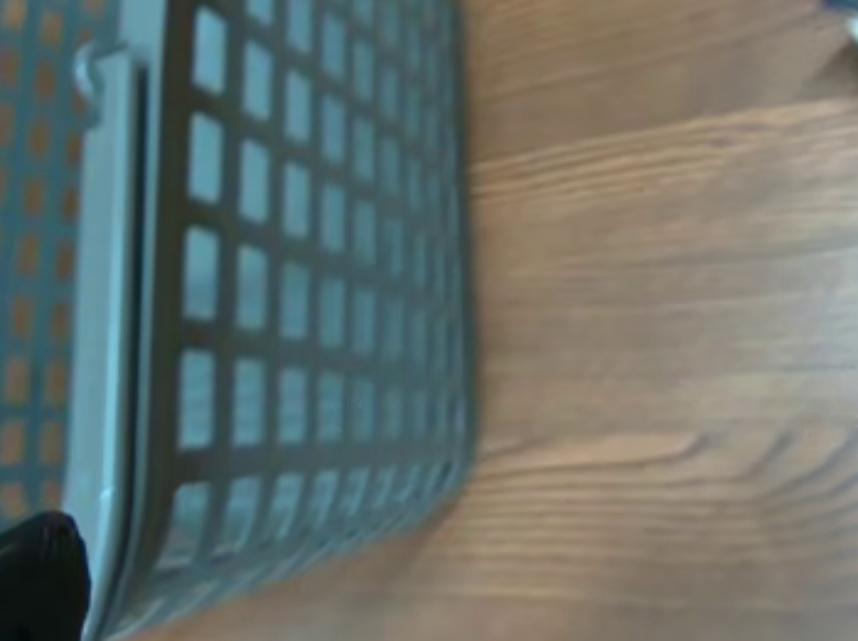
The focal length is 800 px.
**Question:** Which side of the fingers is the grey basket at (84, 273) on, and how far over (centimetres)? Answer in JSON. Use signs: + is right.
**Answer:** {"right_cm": -9.7}

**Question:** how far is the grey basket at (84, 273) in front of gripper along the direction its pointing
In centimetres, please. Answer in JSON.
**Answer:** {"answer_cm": 10.2}

